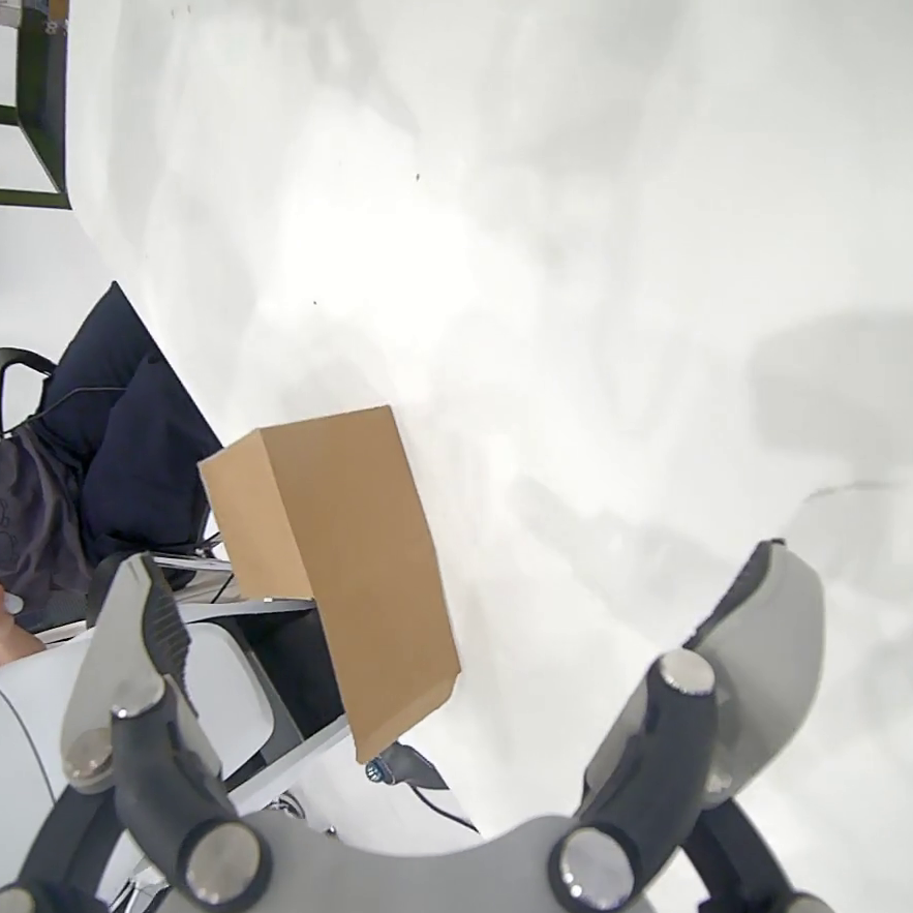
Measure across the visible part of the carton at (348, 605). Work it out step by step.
True size ≈ 17.0 cm
Endpoints: (290, 424), (392, 742)
Apparent size = √((392 − 290)² + (742 − 424)²) = 334 px
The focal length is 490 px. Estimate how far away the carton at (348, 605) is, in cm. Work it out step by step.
Depth = focal length × true size / apparent size = 490 × 17.0 / 334 = 24.9 cm
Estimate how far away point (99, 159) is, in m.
0.410
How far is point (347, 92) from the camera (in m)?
0.221
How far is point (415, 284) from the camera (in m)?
0.231
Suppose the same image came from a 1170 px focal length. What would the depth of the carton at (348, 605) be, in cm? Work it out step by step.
Depth = focal length × true size / apparent size = 1170 × 17.0 / 334 = 59.6 cm
